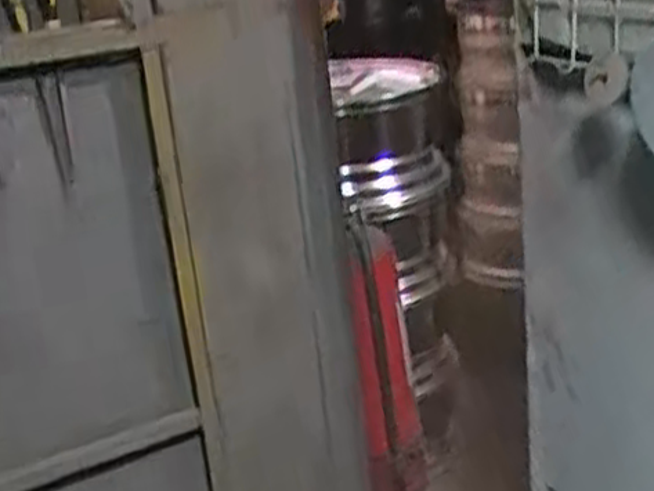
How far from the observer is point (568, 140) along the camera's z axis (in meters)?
0.937

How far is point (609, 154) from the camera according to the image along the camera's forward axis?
91.5 centimetres

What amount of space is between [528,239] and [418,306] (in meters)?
1.039

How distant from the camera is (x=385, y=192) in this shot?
76.76 inches

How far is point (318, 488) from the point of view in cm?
193.0

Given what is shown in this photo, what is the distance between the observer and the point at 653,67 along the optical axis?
2.562 feet

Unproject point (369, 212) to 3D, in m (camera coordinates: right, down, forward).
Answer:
(0.082, -0.064, 1.896)

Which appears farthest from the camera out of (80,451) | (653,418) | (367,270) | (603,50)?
(367,270)

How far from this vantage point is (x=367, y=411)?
1.760m

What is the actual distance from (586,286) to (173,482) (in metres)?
0.863

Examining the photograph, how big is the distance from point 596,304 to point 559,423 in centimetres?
16.4

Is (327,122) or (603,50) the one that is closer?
(603,50)

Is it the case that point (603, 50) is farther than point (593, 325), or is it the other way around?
point (593, 325)

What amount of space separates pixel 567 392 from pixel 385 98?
99.1cm

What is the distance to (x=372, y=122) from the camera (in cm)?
193.4

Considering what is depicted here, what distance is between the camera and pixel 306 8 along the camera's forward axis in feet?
4.218

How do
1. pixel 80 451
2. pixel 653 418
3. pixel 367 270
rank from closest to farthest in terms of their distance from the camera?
pixel 653 418 < pixel 80 451 < pixel 367 270

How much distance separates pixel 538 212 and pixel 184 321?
2.732 ft

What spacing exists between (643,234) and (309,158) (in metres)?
0.659

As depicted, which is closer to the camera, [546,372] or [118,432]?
[546,372]

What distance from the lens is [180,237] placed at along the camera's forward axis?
154.8cm

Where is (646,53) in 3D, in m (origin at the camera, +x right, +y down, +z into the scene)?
(0.259, -0.156, 0.788)

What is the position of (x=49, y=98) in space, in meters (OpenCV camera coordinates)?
(-0.379, -0.201, 1.374)
